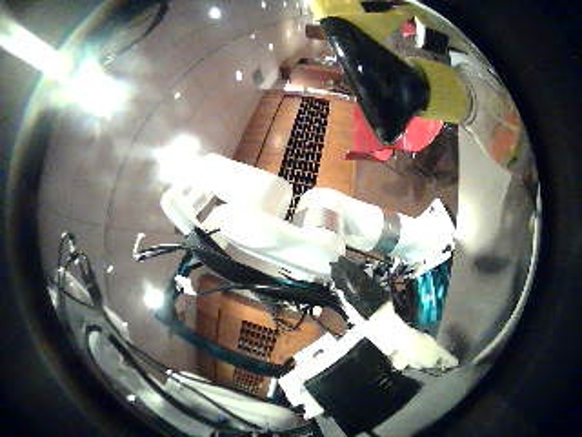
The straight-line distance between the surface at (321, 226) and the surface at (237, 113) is 3.63 m.
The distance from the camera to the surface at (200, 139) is 1.97 m.
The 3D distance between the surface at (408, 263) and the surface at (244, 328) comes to 3.43 m.
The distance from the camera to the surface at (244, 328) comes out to 2.38 m.
